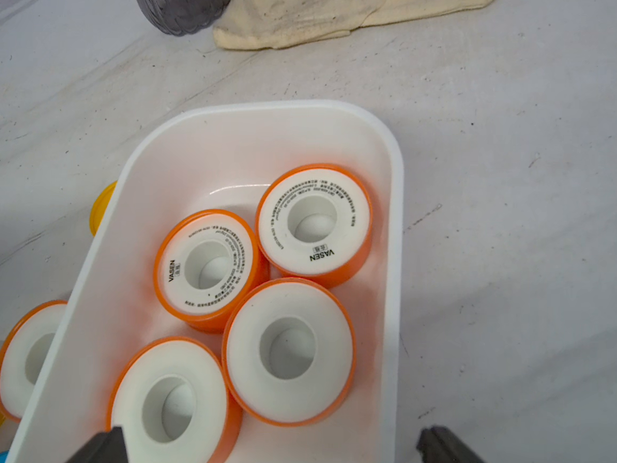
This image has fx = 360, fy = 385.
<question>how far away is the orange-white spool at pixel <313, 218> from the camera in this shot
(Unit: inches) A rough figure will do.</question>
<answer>About 9in.</answer>
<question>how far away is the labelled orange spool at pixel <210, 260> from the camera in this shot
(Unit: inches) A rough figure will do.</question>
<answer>About 9in.</answer>
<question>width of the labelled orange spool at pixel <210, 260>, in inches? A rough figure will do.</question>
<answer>About 3in.</answer>
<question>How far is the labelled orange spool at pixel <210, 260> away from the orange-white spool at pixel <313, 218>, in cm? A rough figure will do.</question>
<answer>About 7cm.</answer>
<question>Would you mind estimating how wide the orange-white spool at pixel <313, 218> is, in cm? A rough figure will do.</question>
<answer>About 7cm.</answer>
